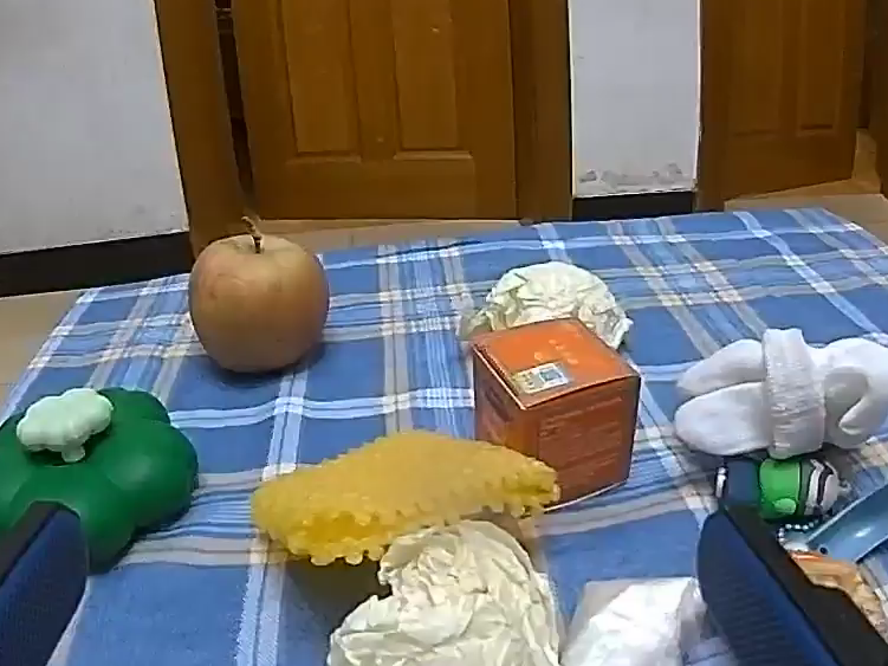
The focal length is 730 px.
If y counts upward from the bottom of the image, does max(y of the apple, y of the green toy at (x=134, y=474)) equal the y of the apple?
yes

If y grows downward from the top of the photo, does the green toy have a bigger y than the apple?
yes

